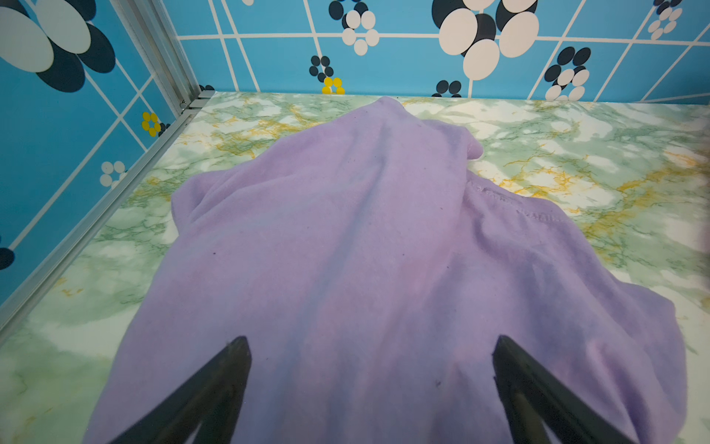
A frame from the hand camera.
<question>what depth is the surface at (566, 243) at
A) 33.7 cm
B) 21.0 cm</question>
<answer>B) 21.0 cm</answer>
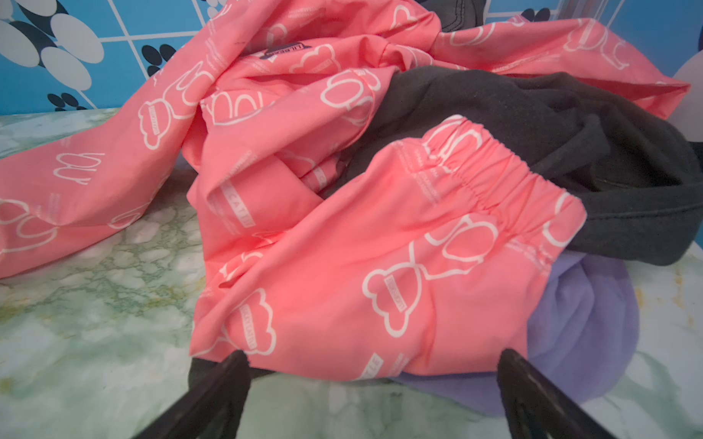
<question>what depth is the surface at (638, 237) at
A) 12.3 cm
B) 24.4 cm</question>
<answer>A) 12.3 cm</answer>
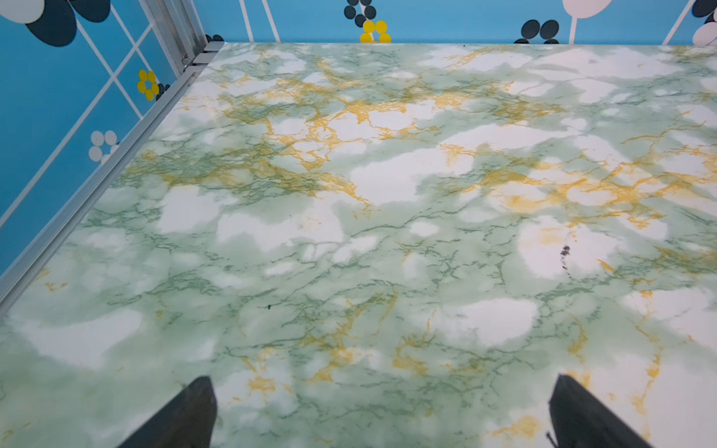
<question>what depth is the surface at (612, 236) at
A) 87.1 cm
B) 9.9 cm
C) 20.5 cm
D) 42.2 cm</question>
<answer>C) 20.5 cm</answer>
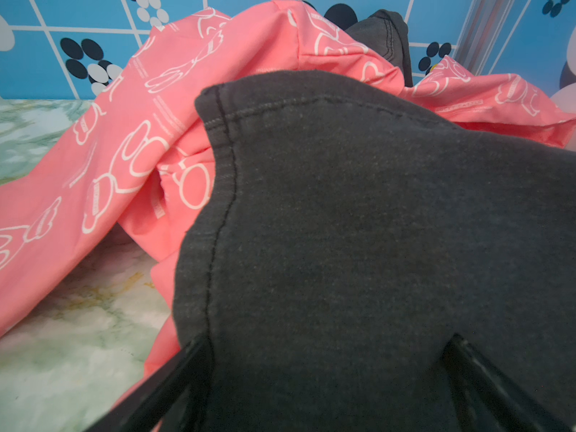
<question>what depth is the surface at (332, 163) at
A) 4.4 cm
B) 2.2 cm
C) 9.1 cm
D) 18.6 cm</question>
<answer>C) 9.1 cm</answer>
